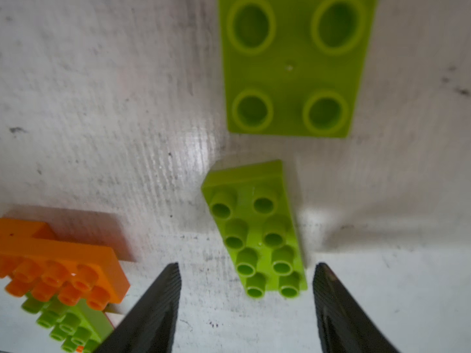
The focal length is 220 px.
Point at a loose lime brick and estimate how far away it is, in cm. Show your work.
Location: (259, 229)
Endpoints: (223, 241), (294, 225)
Size in pixels = sqrt((294 - 223)^2 + (241 - 225)^2) = 73 px
True size: about 2.9 cm
Depth = focal length * true size / size in pixels = 220 * 2.9 / 73 = 8.7 cm
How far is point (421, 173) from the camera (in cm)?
8.5
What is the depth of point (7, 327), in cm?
19.9
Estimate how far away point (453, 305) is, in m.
0.12
